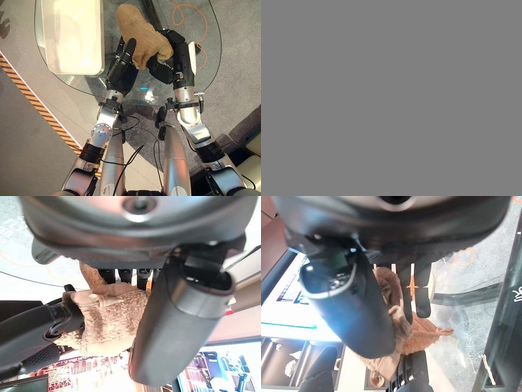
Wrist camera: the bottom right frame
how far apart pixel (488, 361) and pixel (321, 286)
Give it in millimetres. 340 millimetres
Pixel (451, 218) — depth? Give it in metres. 0.05 metres
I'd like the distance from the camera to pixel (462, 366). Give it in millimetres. 728 millimetres
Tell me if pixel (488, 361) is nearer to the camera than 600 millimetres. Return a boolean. true
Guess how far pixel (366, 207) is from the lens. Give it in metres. 0.04 metres
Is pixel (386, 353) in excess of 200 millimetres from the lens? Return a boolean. false
